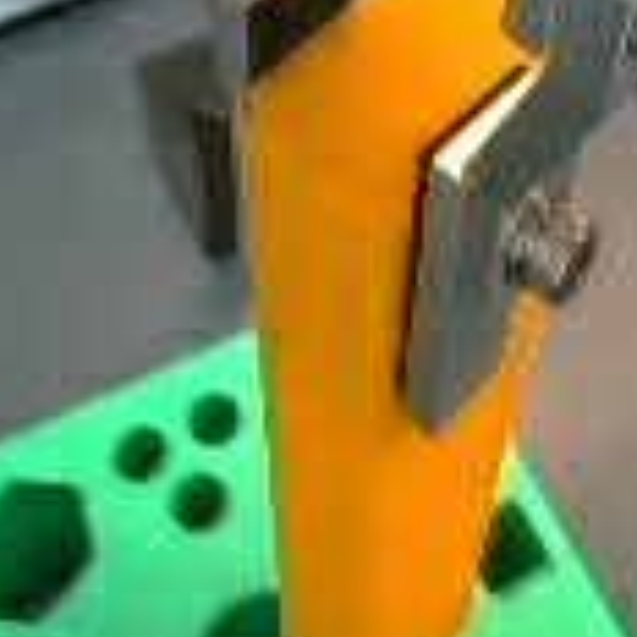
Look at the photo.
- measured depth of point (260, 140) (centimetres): 13.4
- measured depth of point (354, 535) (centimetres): 17.3
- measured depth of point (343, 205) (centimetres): 12.6
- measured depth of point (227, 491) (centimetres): 33.1
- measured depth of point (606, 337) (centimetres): 43.8
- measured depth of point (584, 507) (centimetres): 38.3
